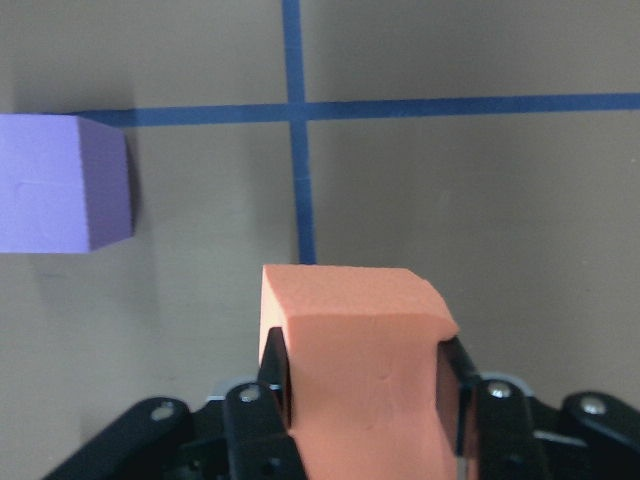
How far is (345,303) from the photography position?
0.14m

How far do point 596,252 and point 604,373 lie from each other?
0.08m

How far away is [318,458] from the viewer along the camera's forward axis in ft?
0.45

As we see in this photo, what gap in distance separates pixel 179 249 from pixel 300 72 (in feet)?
0.39

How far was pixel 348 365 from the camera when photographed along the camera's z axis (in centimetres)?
13.5

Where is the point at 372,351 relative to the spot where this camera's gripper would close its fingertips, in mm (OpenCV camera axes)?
(1, -6, -24)

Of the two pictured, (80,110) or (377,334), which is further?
(80,110)

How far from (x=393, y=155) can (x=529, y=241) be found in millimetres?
96

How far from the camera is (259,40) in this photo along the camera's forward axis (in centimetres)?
25.6

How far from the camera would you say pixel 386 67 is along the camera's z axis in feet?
0.86

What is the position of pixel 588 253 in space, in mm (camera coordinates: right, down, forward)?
(156, 9, 281)

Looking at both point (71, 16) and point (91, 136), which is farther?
point (71, 16)

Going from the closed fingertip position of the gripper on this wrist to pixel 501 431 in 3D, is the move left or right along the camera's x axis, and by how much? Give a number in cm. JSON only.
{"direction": "right", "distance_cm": 2.2}

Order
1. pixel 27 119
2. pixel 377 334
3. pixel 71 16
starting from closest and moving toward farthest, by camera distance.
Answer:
pixel 377 334, pixel 27 119, pixel 71 16

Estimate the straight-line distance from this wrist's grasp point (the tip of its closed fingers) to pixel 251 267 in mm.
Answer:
124

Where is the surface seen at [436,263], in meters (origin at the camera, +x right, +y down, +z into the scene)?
(0.064, 0.015, 0.275)

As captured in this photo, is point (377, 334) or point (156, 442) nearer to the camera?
point (156, 442)

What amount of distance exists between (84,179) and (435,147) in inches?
7.15

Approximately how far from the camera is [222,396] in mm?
112

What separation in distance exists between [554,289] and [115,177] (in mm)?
256

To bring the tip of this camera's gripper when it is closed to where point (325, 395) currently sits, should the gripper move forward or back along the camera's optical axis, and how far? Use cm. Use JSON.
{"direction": "back", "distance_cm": 2.4}

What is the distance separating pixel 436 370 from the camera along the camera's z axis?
142mm

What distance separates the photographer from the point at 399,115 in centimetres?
26.5

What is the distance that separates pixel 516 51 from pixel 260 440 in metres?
0.26

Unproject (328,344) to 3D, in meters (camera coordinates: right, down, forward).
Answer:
(0.000, 0.030, 0.133)

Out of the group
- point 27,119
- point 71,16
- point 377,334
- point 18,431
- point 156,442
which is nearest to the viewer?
point 156,442

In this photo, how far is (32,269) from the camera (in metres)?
0.26
